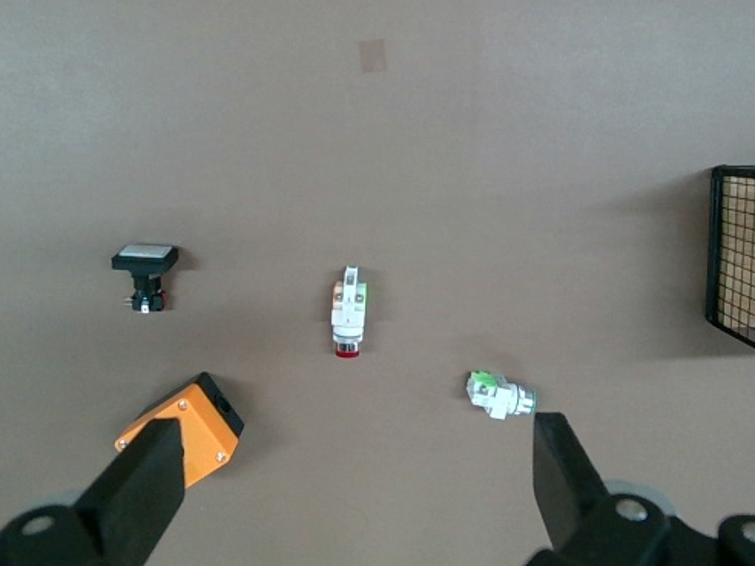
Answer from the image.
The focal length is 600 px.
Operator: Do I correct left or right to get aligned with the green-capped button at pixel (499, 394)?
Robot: Right.
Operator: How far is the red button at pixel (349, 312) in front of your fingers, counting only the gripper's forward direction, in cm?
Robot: Approx. 37cm.
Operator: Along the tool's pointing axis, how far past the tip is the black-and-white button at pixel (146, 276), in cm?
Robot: Approx. 38cm.
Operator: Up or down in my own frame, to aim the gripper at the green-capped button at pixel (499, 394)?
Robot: Down.
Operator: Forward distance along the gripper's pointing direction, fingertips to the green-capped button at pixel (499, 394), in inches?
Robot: Approx. 15in.
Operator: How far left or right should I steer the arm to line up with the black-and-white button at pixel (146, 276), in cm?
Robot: Left by 22cm.
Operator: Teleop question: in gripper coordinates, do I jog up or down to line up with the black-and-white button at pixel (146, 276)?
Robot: Down.
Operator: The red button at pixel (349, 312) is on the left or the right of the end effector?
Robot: Left.
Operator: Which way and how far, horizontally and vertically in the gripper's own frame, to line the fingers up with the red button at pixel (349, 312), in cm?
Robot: Left by 4cm, then down by 7cm.
